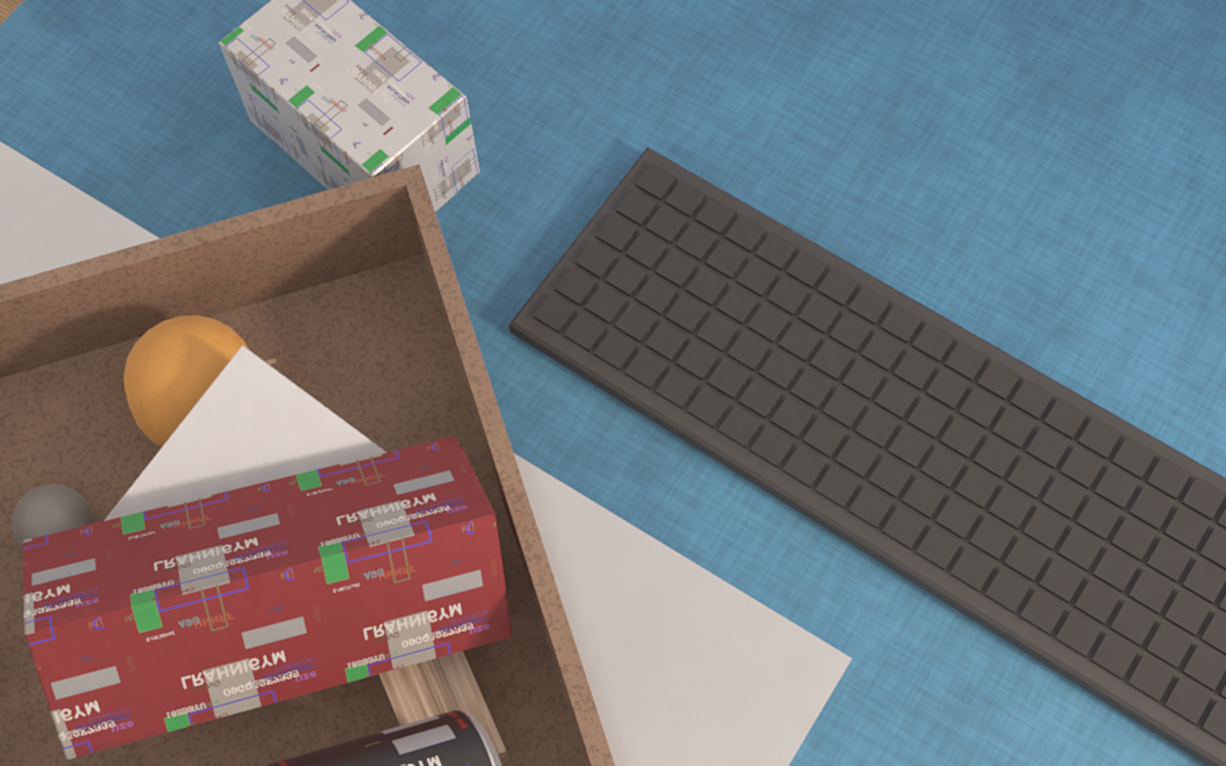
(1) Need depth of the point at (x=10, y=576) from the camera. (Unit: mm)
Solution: around 788 mm
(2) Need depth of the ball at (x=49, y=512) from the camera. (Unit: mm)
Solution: around 763 mm
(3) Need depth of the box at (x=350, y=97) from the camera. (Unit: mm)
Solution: around 813 mm
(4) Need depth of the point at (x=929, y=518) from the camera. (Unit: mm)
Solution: around 782 mm
